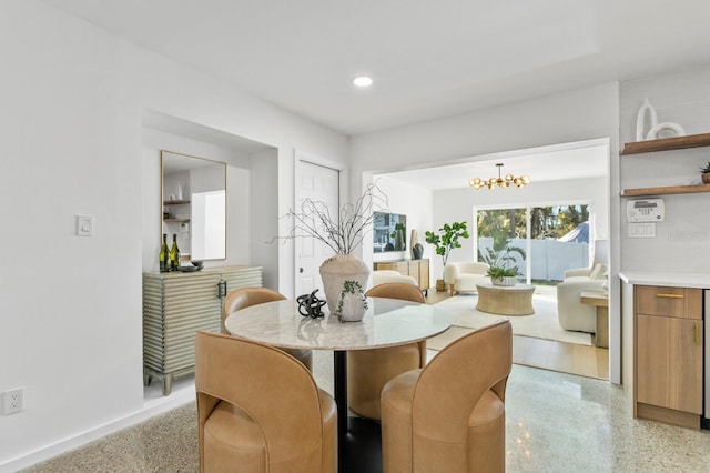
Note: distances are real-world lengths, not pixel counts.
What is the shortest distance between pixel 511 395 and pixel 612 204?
1.71 meters

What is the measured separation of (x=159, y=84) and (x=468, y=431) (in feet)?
8.90

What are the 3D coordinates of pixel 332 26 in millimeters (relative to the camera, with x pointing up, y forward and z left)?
(1249, 2143, 135)

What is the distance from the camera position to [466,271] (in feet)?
25.1

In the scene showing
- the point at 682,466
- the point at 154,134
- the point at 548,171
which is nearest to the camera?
the point at 682,466

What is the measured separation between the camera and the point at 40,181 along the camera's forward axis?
192 cm

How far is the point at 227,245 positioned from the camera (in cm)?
344

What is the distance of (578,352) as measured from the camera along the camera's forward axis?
11.9 feet

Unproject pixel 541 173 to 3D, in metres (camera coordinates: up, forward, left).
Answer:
(1.18, 6.81, -3.53)

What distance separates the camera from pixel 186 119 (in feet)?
8.62

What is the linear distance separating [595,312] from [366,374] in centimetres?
335

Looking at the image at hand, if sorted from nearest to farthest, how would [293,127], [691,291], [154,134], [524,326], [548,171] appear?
[691,291] → [154,134] → [293,127] → [524,326] → [548,171]

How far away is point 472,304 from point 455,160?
3387 millimetres

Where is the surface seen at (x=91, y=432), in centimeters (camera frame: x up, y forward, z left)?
(-113, 208, 152)

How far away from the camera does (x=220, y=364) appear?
3.88 feet

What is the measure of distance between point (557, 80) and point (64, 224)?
11.7ft

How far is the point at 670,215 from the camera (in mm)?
2756

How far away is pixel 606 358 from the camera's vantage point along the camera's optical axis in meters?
3.43

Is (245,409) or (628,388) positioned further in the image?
(628,388)

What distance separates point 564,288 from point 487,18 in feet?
11.3

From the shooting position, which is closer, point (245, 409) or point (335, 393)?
point (245, 409)

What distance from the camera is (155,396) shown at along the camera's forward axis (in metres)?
2.54

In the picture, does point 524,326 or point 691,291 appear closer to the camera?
point 691,291
